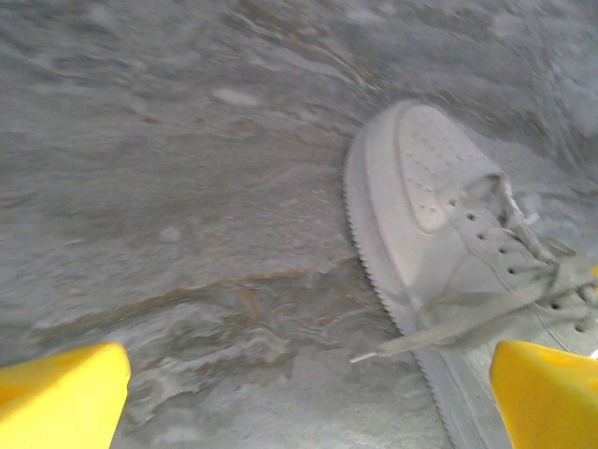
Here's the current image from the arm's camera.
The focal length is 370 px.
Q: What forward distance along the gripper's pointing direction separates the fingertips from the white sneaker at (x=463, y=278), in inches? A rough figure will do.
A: 4 in
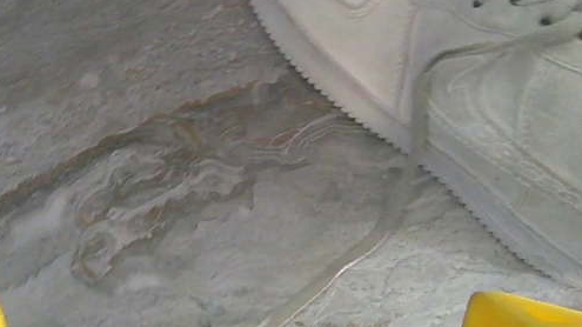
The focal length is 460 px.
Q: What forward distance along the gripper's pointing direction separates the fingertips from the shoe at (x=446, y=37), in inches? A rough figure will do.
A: 5 in
